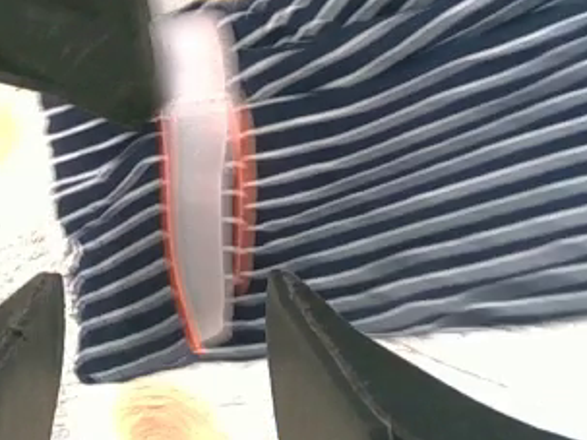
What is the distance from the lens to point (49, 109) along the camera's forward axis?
0.691 feet

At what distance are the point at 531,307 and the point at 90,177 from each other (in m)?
0.119

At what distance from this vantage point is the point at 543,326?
195mm

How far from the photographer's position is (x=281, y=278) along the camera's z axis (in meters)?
0.140

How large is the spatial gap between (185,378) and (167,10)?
10.3 cm

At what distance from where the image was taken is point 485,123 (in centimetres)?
18.9

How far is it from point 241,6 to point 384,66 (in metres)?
0.040

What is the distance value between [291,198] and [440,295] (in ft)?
0.145

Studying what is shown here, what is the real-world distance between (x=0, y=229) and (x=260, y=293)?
0.082 meters

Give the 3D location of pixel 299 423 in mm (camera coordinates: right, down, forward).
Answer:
(1, 30, 114)

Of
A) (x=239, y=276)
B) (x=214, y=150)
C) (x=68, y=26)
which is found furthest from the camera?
(x=239, y=276)

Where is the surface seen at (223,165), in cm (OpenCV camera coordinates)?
(-1.7, -1.3, 18.0)

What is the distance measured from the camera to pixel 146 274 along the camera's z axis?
20.9 centimetres

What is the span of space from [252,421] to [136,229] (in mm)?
63

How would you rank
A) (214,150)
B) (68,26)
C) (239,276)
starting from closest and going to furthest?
(68,26), (214,150), (239,276)

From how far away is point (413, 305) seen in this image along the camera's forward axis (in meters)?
0.201

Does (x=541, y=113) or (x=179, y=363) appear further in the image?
(x=179, y=363)

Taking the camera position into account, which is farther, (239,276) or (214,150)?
(239,276)

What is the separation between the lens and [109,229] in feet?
0.690

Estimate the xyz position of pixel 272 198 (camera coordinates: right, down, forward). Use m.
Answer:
(-0.006, -0.006, 0.202)

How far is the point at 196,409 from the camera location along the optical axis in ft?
0.717

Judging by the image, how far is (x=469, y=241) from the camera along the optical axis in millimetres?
195

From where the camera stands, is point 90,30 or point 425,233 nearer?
point 90,30
